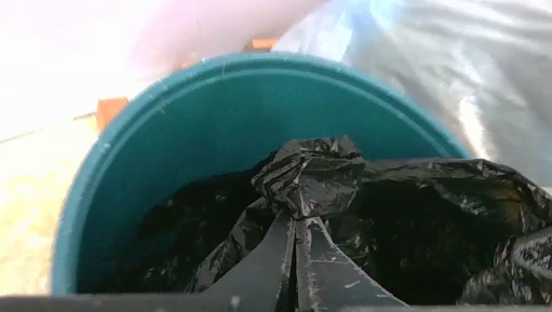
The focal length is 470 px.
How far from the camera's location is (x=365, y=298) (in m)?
0.08

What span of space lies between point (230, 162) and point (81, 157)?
0.779 feet

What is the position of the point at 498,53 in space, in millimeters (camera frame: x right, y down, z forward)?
(160, -74, 326)

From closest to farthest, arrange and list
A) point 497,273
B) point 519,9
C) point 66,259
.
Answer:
point 66,259
point 497,273
point 519,9

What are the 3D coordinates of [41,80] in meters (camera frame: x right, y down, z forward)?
(-0.235, -0.076, 0.479)

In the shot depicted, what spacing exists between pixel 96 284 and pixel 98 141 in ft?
0.20

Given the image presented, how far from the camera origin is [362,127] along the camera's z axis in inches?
11.83

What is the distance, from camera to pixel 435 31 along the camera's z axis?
0.35m

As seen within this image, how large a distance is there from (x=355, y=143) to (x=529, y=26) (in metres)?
0.15

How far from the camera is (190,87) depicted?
0.24m

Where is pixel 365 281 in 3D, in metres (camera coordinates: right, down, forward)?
(0.017, 0.023, 0.085)

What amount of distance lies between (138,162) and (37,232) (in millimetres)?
259

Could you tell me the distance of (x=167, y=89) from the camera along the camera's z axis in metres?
0.22

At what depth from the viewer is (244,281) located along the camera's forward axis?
0.283 ft

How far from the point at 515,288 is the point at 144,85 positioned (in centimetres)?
47.2

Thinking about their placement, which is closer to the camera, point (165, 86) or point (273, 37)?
point (165, 86)

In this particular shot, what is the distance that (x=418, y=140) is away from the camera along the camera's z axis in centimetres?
29.0

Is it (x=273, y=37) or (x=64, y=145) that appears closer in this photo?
(x=64, y=145)

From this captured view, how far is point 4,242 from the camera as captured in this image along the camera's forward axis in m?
0.42

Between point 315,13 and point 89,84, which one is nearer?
point 315,13

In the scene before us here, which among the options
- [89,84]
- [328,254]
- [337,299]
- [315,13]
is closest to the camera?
[337,299]

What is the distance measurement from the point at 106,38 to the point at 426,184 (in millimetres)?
391

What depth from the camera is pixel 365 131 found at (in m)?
0.30
